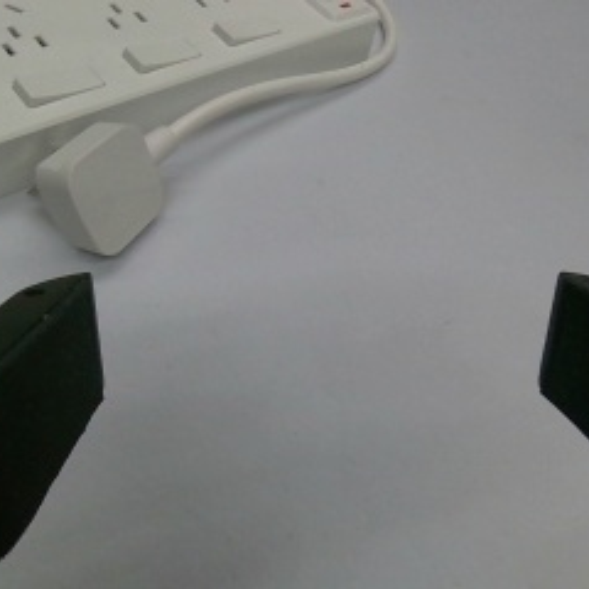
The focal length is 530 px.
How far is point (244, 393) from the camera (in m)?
0.169
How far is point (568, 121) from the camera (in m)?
0.291
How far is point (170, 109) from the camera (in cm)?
21.3
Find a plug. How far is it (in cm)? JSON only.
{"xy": [101, 187], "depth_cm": 16.8}
